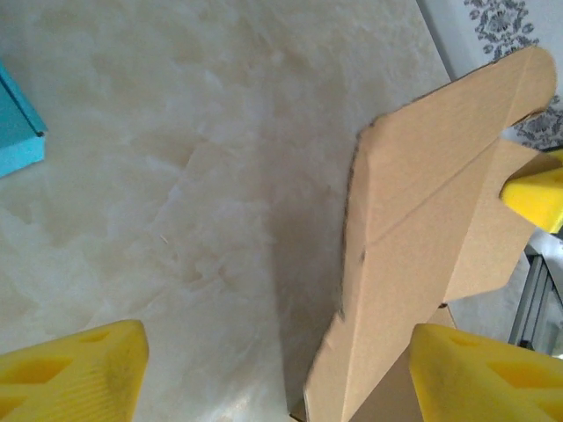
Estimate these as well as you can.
### Do I correct left or right to get aligned with the cardboard seen at x=433, y=236?
Right.

### how much distance between gripper fingers and the teal box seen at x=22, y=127
0.154 meters.

### What advance is still needed to bring the fingertips level with the cardboard seen at x=433, y=236?
0.089 meters.

